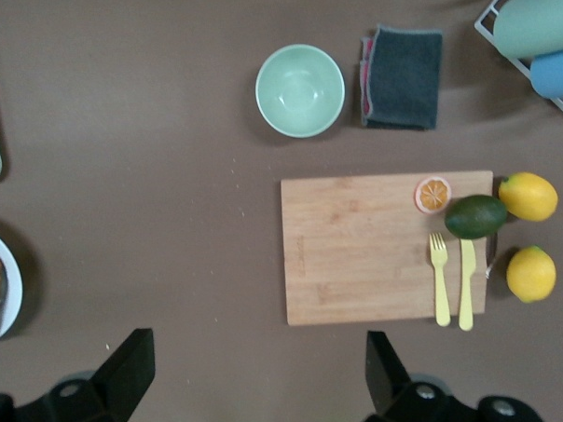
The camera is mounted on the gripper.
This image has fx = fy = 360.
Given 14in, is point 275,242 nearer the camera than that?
no
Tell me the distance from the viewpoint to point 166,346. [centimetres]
61.0cm
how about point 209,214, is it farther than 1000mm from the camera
no
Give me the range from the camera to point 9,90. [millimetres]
528mm
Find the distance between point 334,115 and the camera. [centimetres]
48.7cm
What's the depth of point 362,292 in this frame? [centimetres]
57.9cm
